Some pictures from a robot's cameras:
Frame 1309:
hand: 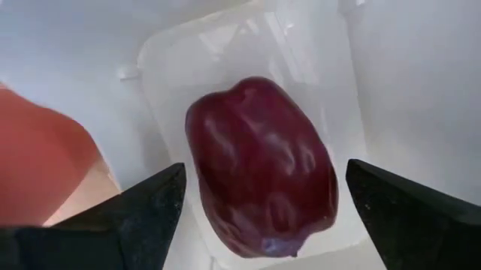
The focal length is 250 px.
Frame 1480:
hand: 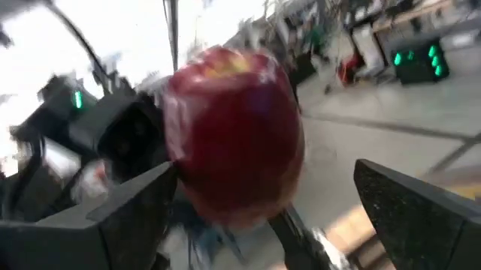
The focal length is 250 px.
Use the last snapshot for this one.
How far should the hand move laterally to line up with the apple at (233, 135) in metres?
left by 0.013

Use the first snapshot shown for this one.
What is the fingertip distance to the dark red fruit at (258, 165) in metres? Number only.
0.013

